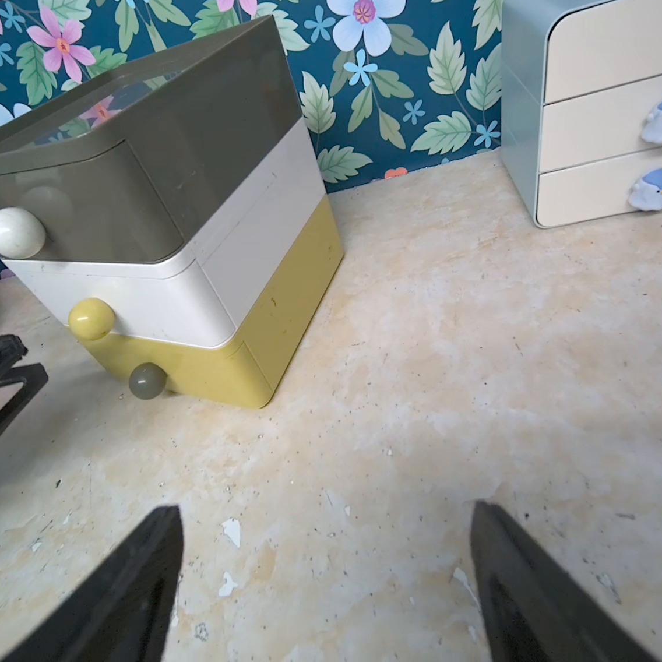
Q1. Could you say whether the yellow bottom tier or the yellow ball knob is closer to the end effector tips?
[1] the yellow ball knob [2] the yellow bottom tier
A1. 2

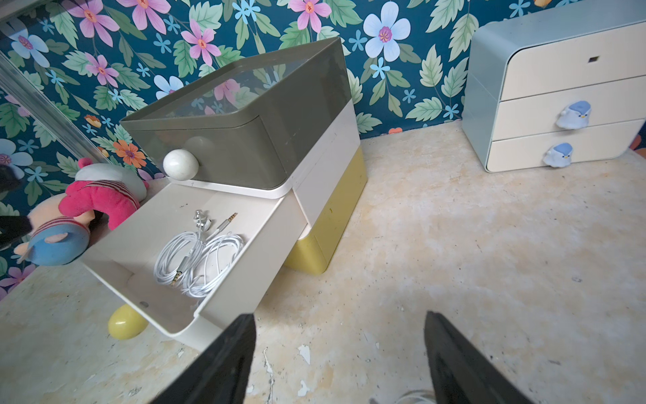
Q2. Could you say whether the grey top tier at x=250, y=118 or the three-tier drawer box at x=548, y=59 is closer to the end effector tips?
[1] the grey top tier [2] the three-tier drawer box
A2. 1

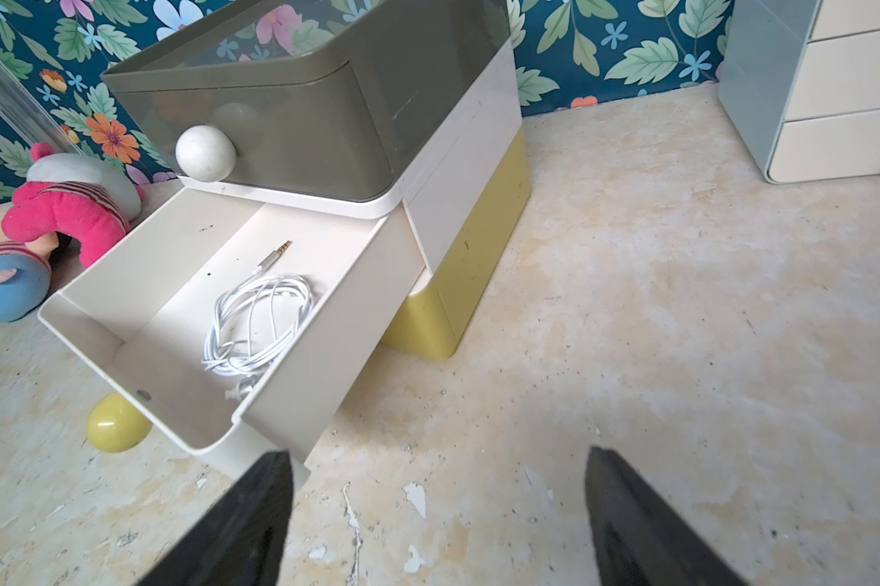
Q3. Could you say whether the grey top tier at x=330, y=67 or the drawer box at x=129, y=315 is closer to the end effector tips?
[1] the drawer box [2] the grey top tier
A3. 2

